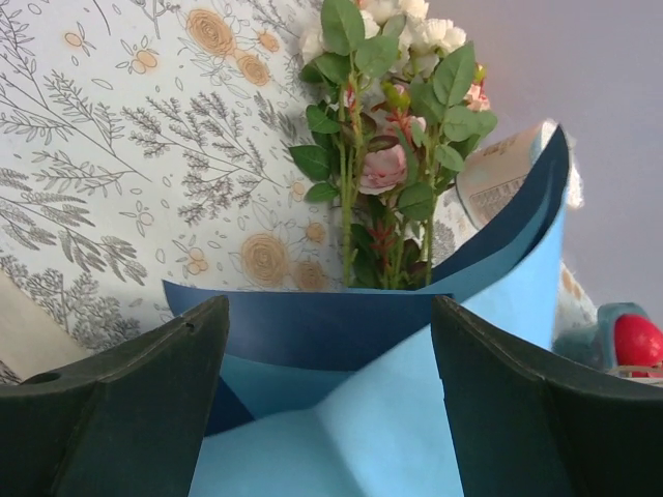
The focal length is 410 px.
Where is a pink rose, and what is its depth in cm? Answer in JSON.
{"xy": [385, 166], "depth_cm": 34.5}
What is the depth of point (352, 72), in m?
0.346
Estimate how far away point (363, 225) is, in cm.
37.1
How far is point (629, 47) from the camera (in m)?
0.448
